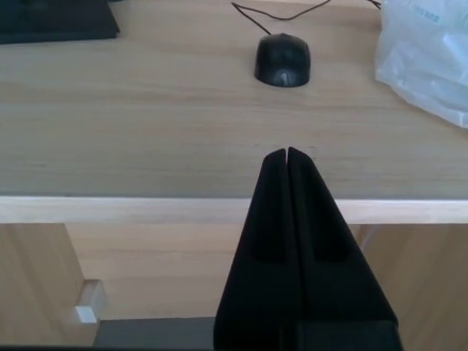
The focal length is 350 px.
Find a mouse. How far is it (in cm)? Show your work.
Pixel: (281, 60)
Edge pixels: (256, 60), (309, 60)
Size in the image = 309 − 256 = 53 px
Physical size ≈ 5.0 cm
Distance = focal length × physical size ÷ size in the image = 350 × 5.0 ÷ 53 = 33.0 cm
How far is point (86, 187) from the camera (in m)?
0.204
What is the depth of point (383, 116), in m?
0.291
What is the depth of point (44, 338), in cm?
71.0
